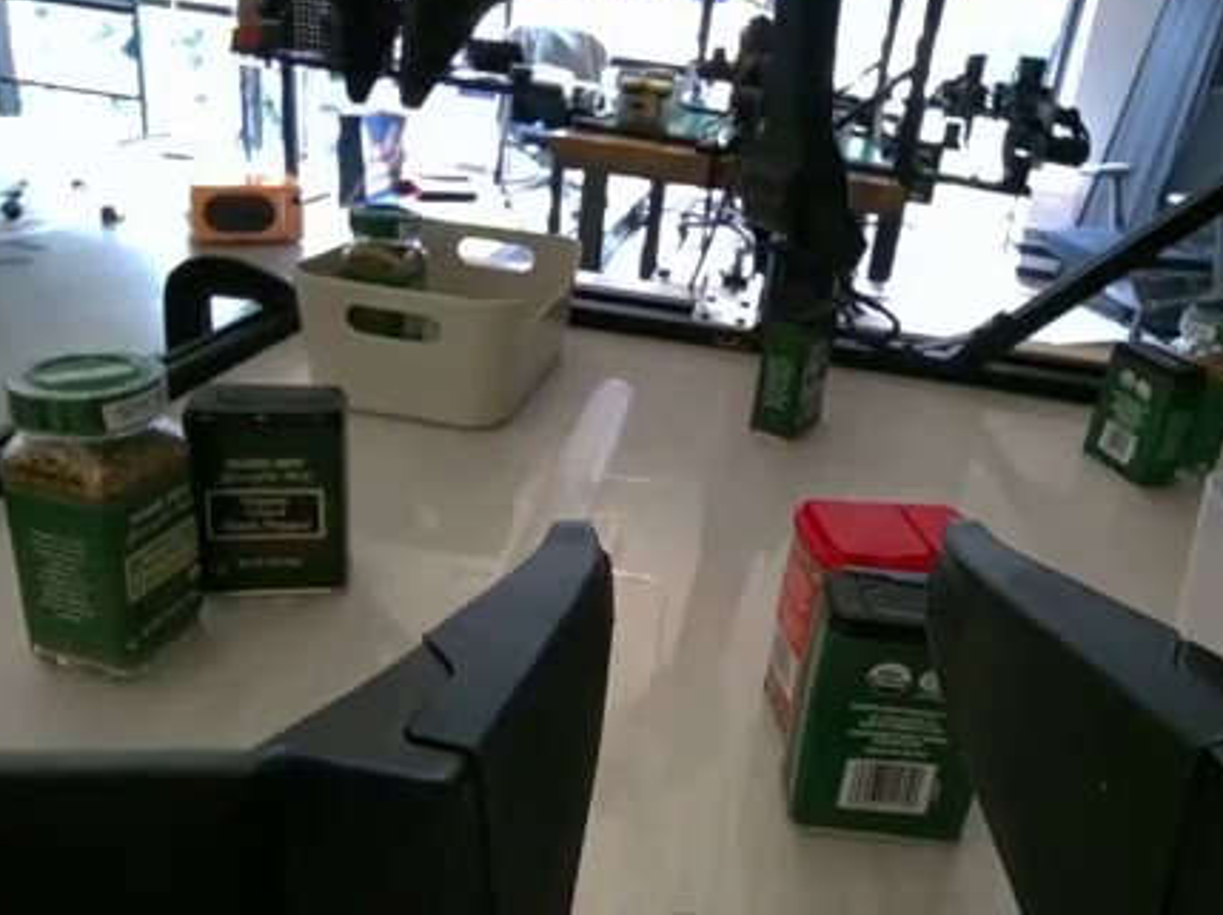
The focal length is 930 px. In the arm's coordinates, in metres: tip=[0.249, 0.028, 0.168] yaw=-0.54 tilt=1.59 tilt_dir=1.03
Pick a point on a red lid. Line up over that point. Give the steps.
Red lid: at (879, 534)
Spot straight below the gripper: below the picture
Error right in the picture ≈ 0.069 m
Error up in the picture ≈ 0.195 m
Picture right, in the arm's axes = (cos(yaw), sin(yaw)) = (cos(-0.54), sin(-0.54)) = (0.858, -0.514)
Picture up, in the arm's axes = (-sin(yaw), cos(yaw)) = (0.514, 0.858)
Move = error right × picture right + error up × picture up = 0.069 × (0.858, -0.514) + 0.195 × (0.514, 0.858) = (0.159, 0.132) m
Target = tip + move = (0.249, 0.028) + (0.159, 0.132) = (0.408, 0.160) m
Length of the move = √(0.159² + 0.132²) = 0.207 m
Lined up to begin with (within 0.02 m)? 0.207 ≥ 0.02, so no
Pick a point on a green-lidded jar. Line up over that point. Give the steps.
Green-lidded jar: at (92, 457)
Spot straight below the gripper: below the picture
Error right in the picture ≈ -0.214 m
Error up in the picture ≈ 0.212 m
Picture right, in the arm's axes = (cos(yaw), sin(yaw)) = (cos(-0.54), sin(-0.54)) = (0.858, -0.514)
Picture up, in the arm's axes = (-sin(yaw), cos(yaw)) = (0.514, 0.858)
Move = error right × picture right + error up × picture up = -0.214 × (0.858, -0.514) + 0.212 × (0.514, 0.858) = (-0.075, 0.292) m
Target = tip + move = (0.249, 0.028) + (-0.075, 0.292) = (0.174, 0.320) m
Length of the move = √((-0.075)² + 0.292²) = 0.301 m
Lined up to begin with (within 0.02 m)? 0.301 ≥ 0.02, so no
